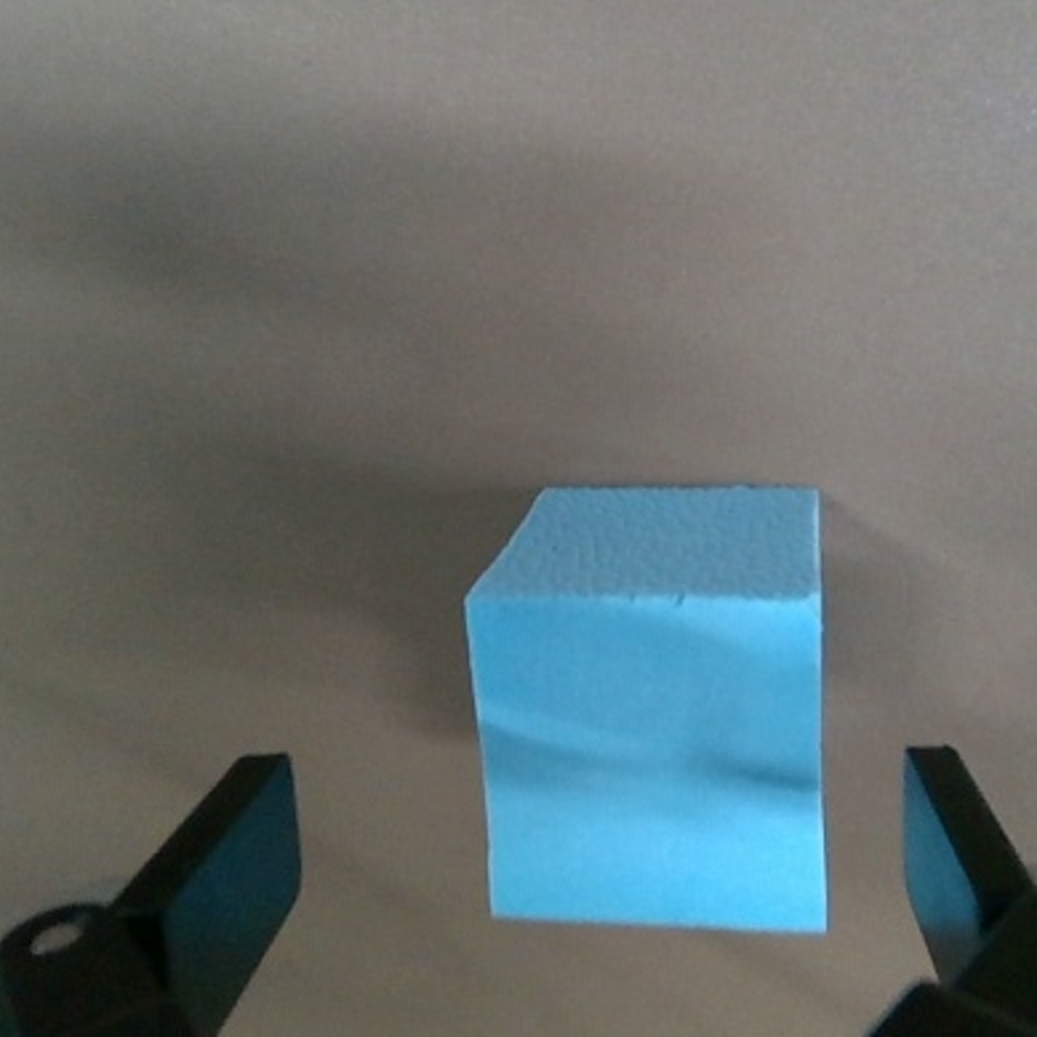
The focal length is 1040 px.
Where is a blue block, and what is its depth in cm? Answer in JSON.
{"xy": [649, 617], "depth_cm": 15.3}
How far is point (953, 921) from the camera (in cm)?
12.5
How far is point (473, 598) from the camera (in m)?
0.16
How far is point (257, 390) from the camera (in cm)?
22.6
